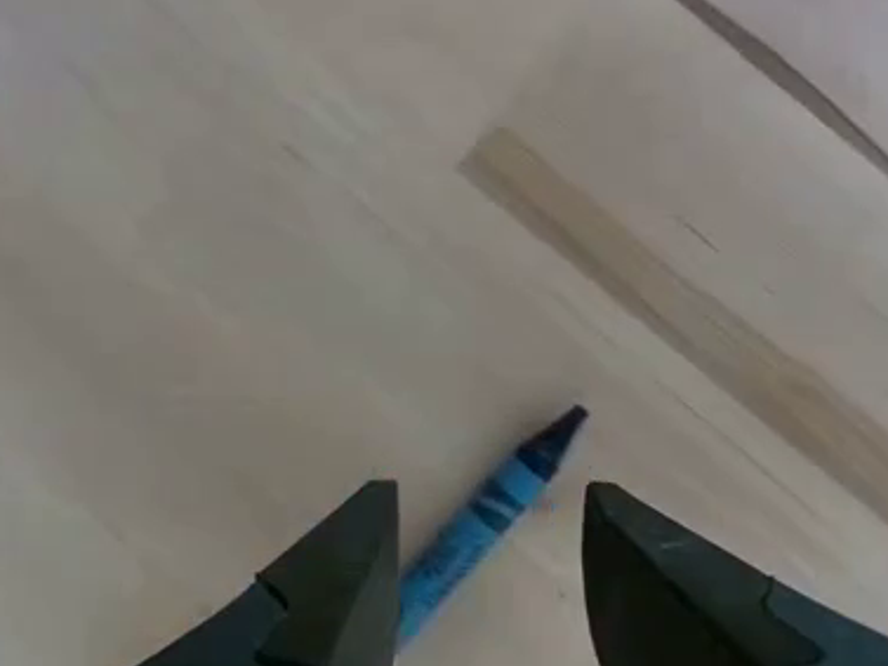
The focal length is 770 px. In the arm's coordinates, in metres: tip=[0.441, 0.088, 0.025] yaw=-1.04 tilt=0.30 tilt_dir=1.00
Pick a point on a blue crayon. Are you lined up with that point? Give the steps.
Blue crayon: pixel (514, 485)
Spot straight below the gripper: (511, 493)
Gap right in the picture ≈ 0.001 m
Gap up in the picture ≈ 0.001 m
Picture right, in the arm's axes = (cos(yaw), sin(yaw)) = (cos(-1.04), sin(-1.04)) = (0.506, -0.862)
Picture up, in the arm's axes = (-sin(yaw), cos(yaw)) = (0.862, 0.506)
Move = gap right * picture right + gap up * picture up = 0.001 * (0.506, -0.862) + 0.001 * (0.862, 0.506) = (0.001, 0.000) m
New position = tip + move = (0.441, 0.088) + (0.001, 0.000) = (0.442, 0.088) m
Distance to move = sqrt(0.001^2 + 0.000^2) = 0.001 m
Lined up (within 0.02 m)? 0.001 < 0.02, so yes
